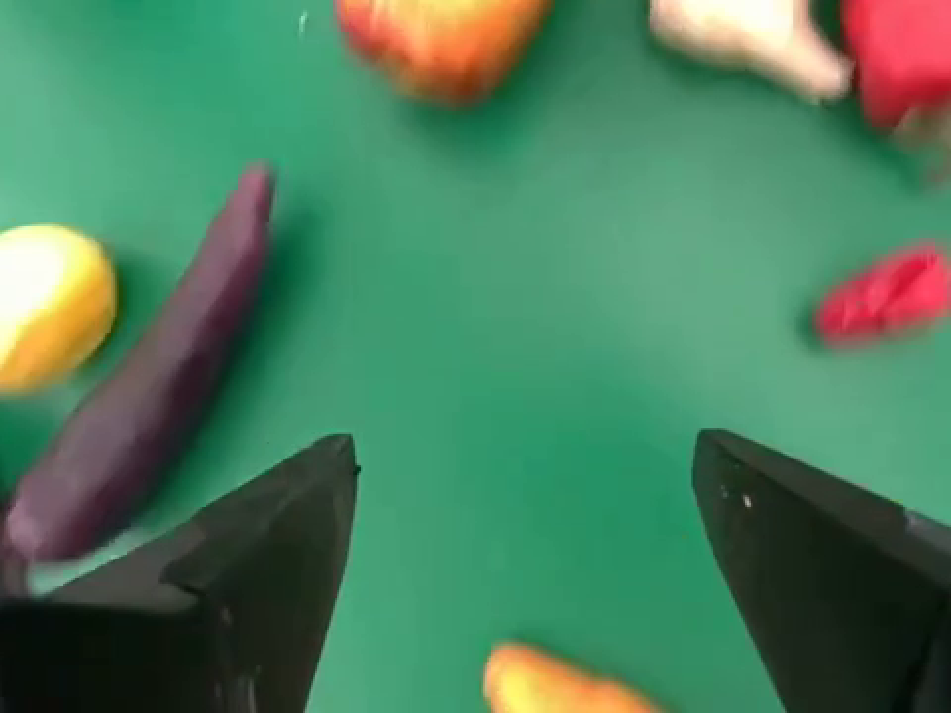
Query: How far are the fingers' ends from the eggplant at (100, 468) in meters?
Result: 0.185 m
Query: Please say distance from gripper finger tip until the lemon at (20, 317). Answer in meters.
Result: 0.207 m
